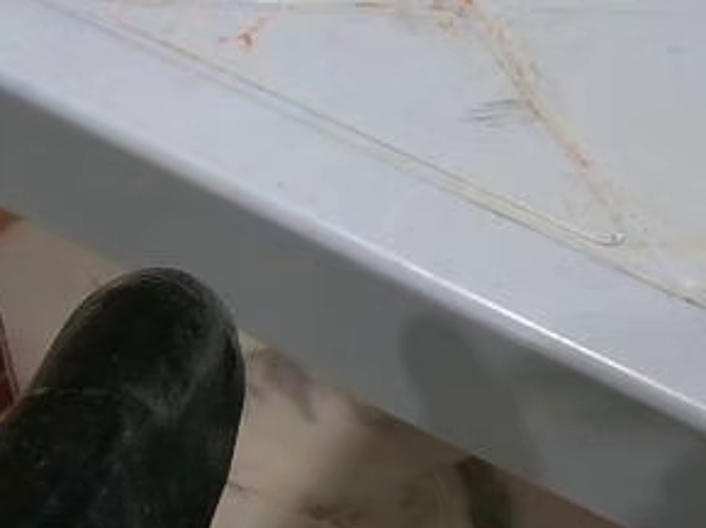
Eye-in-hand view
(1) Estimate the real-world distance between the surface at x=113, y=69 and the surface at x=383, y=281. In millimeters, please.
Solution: 85
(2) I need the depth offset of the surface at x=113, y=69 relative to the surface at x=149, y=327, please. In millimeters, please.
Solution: 146
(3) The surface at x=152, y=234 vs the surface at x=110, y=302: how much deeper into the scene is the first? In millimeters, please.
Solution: 129
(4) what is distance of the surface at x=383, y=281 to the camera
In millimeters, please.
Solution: 198
